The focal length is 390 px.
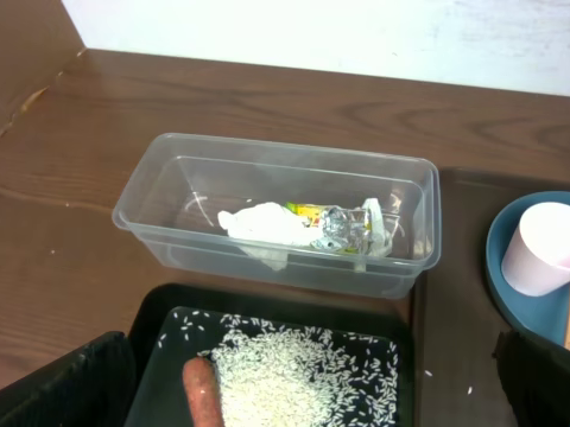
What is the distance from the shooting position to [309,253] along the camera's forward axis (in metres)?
0.352

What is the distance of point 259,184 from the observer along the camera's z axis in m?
0.481

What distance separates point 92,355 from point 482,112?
63.0 centimetres

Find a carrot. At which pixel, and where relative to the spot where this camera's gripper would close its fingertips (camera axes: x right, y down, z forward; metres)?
(202, 393), offset (-0.079, 0.127, 0.255)

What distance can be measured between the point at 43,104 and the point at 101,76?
10.5 cm

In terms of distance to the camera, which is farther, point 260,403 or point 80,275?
point 80,275

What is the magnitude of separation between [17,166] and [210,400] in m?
0.462

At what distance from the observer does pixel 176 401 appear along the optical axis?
37.0 cm

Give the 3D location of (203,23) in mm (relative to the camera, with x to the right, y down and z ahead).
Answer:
(-136, -320, 656)

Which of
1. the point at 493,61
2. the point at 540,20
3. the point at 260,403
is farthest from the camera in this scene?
the point at 493,61

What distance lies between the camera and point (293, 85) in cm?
64.6

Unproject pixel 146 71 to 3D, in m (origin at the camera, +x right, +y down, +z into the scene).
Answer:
(-0.244, -0.252, 0.702)

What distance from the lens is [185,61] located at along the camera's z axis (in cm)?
71.1

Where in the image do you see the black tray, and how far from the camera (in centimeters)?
(159,348), 40.4 centimeters

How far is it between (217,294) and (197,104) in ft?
1.140

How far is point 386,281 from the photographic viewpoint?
14.96 inches

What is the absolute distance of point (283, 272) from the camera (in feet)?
1.364

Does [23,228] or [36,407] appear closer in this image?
[36,407]

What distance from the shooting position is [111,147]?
592 millimetres
